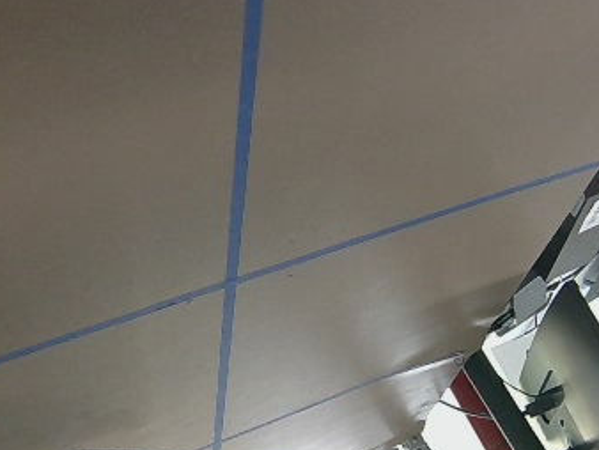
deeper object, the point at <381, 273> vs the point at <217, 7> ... point at <381, 273>
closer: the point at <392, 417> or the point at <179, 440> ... point at <179, 440>
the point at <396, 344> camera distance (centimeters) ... 101.0
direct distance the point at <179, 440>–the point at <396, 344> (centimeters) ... 28.6
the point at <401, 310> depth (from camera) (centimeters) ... 92.0
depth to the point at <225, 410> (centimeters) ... 93.2
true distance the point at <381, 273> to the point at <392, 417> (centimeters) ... 54.5
